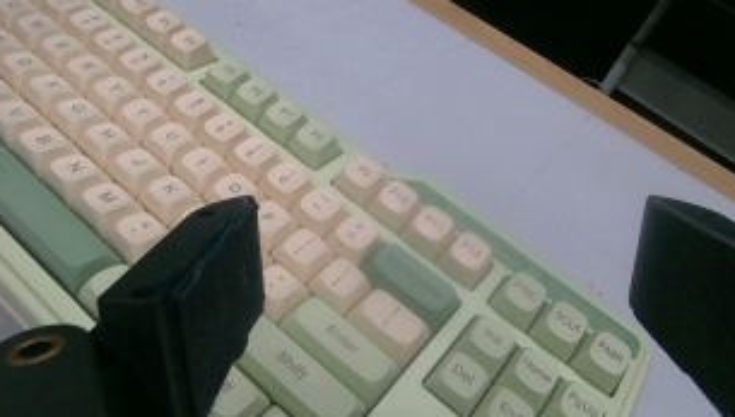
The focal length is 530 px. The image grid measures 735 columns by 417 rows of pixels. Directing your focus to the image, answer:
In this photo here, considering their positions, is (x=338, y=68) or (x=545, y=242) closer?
(x=545, y=242)

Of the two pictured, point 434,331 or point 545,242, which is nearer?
point 434,331

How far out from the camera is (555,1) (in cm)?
162.8

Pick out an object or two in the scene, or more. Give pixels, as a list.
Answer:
- keyboard (259, 222)

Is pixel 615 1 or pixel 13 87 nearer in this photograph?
pixel 13 87

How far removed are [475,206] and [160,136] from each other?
0.165 m

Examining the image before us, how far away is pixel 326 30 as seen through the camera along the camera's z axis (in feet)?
1.279

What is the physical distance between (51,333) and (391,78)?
32.0 cm

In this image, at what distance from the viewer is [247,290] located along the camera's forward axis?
0.305ft

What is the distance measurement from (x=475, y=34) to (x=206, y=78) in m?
0.317

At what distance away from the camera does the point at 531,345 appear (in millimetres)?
194

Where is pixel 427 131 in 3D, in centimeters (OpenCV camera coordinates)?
(3.9, -4.9, 33.1)

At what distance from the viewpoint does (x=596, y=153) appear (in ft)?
1.201

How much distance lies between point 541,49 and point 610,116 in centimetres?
140.4

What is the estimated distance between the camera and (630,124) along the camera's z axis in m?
0.447

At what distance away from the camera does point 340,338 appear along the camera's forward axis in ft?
0.577

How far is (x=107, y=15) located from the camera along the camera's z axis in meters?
0.277

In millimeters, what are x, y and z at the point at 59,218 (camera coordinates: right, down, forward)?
(-104, 3, 185)
